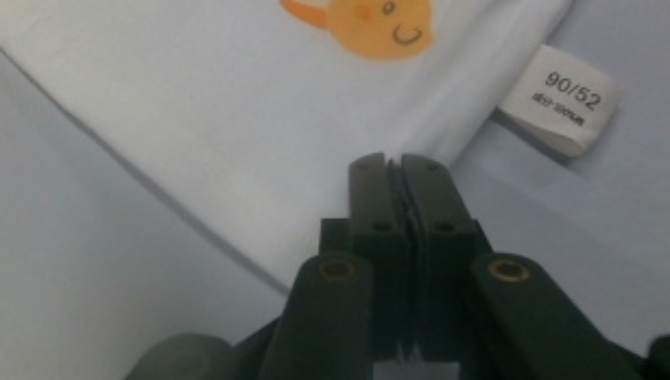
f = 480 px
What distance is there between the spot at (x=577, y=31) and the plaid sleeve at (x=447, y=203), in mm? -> The camera can't see the plaid sleeve from here.
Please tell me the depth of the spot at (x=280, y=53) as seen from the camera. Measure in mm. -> 133 millimetres from the camera.
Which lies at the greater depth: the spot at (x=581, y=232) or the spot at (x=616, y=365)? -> The spot at (x=581, y=232), I'd say.
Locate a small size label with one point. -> (x=559, y=99)
